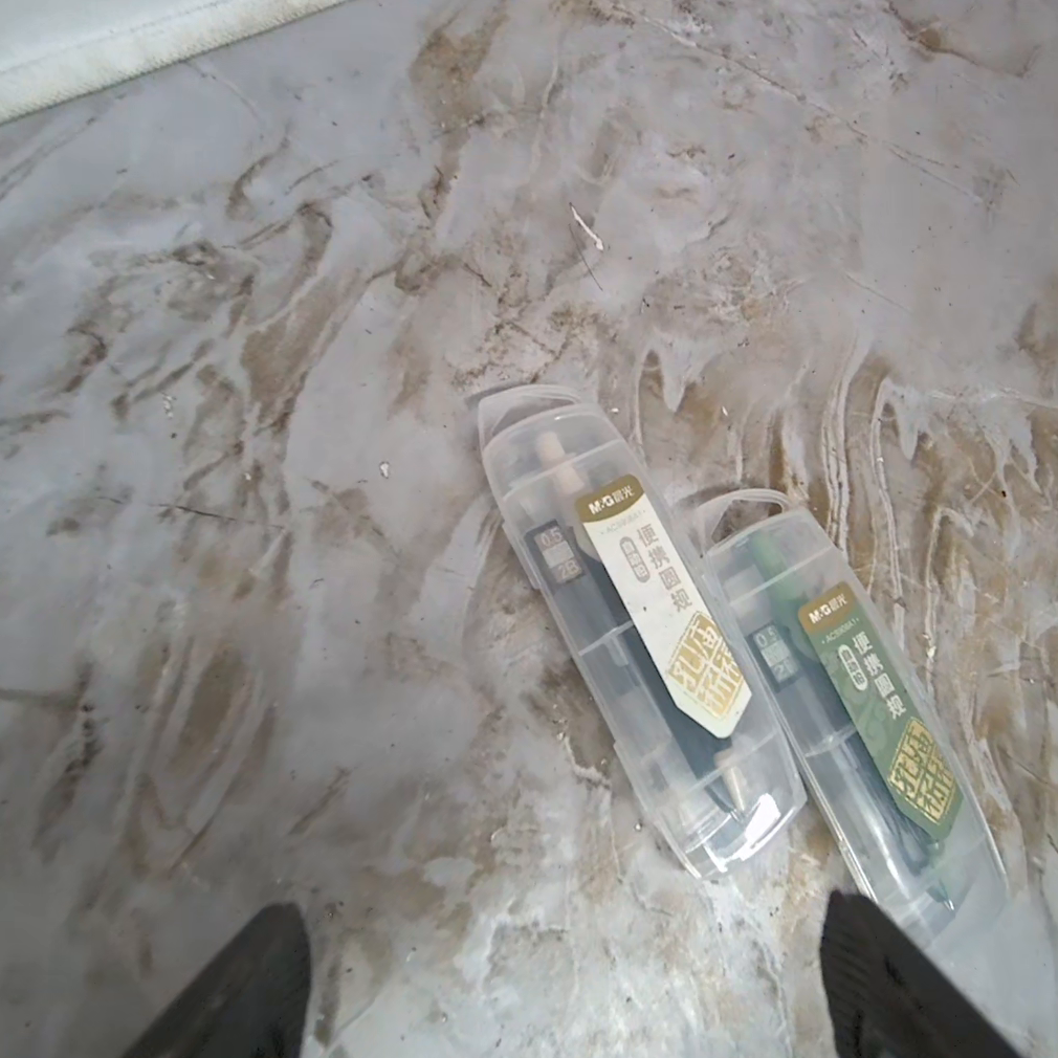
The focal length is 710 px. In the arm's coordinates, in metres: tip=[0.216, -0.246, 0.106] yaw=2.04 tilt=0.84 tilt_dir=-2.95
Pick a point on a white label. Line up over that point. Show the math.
White label: at (622, 526)
Where the gripper would land: (466, 868)
Offset right in the image ≈ 0.038 m
Offset up in the image ≈ 0.084 m
Image right, in the arm's axes = (cos(yaw), sin(yaw)) = (cos(2.04), sin(2.04)) = (-0.452, 0.892)
Image up, in the arm's axes = (-sin(yaw), cos(yaw)) = (-0.892, -0.452)
Move = offset right · image right + offset up · image up = 0.038 · (-0.452, 0.892) + 0.084 · (-0.892, -0.452) = (-0.092, -0.004) m
New position = tip + move = (0.216, -0.246) + (-0.092, -0.004) = (0.124, -0.250) m
Length of the move = √((-0.092)² + (-0.004)²) = 0.092 m
Already lined up (within 0.02 m)? 0.092 ≥ 0.02, so no
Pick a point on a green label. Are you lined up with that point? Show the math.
Green label: at (839, 631)
Where the gripper would land: (466, 868)
Offset right in the image ≈ 0.106 m
Offset up in the image ≈ 0.059 m
Image right, in the arm's axes = (cos(yaw), sin(yaw)) = (cos(2.04), sin(2.04)) = (-0.452, 0.892)
Image up, in the arm's axes = (-sin(yaw), cos(yaw)) = (-0.892, -0.452)
Move = offset right · image right + offset up · image up = 0.106 · (-0.452, 0.892) + 0.059 · (-0.892, -0.452) = (-0.101, 0.068) m
New position = tip + move = (0.216, -0.246) + (-0.101, 0.068) = (0.115, -0.178) m
Length of the move = √((-0.101)² + 0.068²) = 0.122 m
Lined up (within 0.02 m)? 0.122 ≥ 0.02, so no
